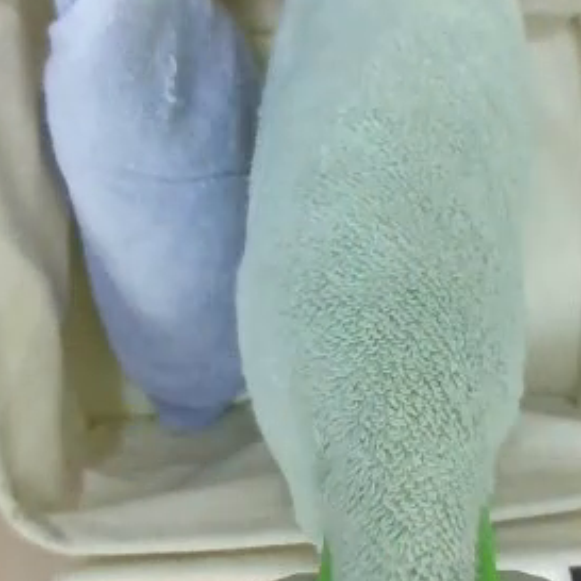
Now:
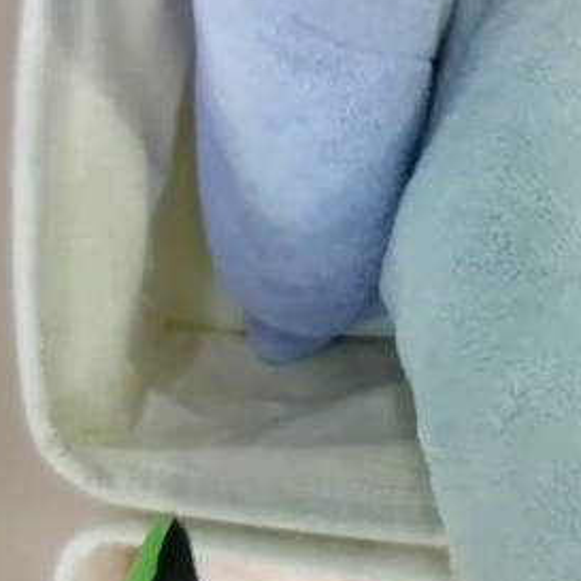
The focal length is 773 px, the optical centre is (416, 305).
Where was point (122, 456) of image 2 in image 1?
[72, 517]
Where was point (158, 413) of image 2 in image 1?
[95, 485]
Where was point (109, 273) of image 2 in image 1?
[37, 376]
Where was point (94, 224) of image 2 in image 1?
[19, 340]
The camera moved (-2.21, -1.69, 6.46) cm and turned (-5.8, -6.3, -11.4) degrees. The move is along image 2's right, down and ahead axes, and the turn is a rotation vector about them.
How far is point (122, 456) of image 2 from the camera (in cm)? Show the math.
In image 1: (72, 517)
Lens distortion: too large to triangulate
Depth: about 21.2 cm
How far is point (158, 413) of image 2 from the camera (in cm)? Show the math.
In image 1: (95, 485)
Lens distortion: too large to triangulate
Depth: about 24.3 cm
